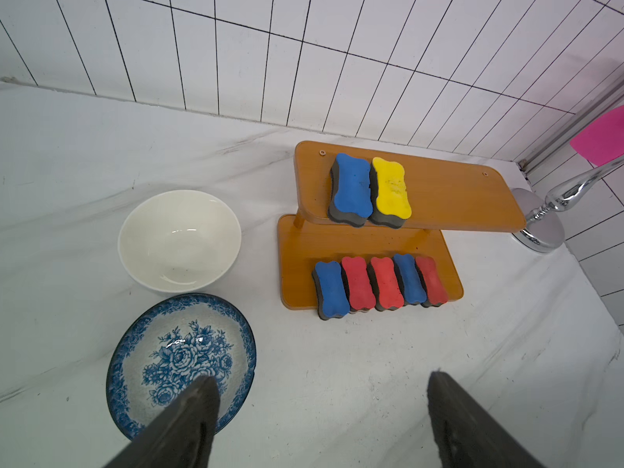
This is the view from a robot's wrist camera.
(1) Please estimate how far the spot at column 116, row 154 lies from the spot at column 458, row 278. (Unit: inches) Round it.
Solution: 22
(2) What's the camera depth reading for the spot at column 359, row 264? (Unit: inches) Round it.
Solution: 14
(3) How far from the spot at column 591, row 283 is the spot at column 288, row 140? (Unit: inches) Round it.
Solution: 29
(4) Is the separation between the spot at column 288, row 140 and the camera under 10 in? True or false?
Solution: False
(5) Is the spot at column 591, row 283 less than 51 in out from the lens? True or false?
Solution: True
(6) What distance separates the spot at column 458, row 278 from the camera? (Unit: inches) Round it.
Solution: 17
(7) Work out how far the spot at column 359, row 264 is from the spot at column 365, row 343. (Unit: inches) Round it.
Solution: 4
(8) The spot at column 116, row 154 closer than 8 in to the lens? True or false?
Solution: False
